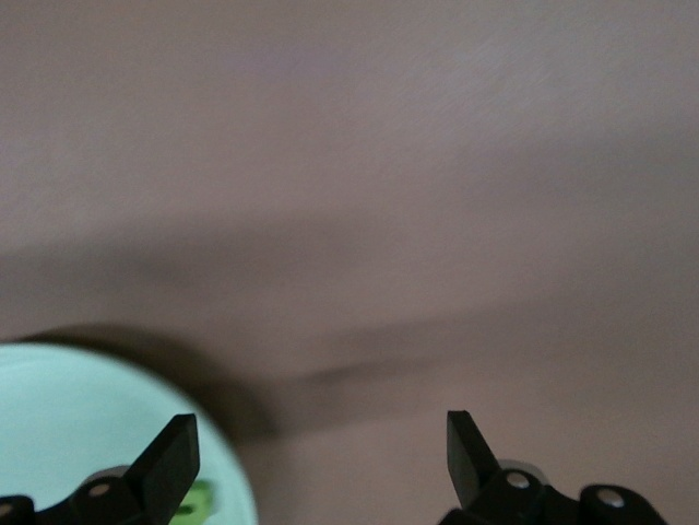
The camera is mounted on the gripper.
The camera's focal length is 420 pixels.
The gap between the jaw tips and the plate at (x=75, y=427) is about 14 cm.
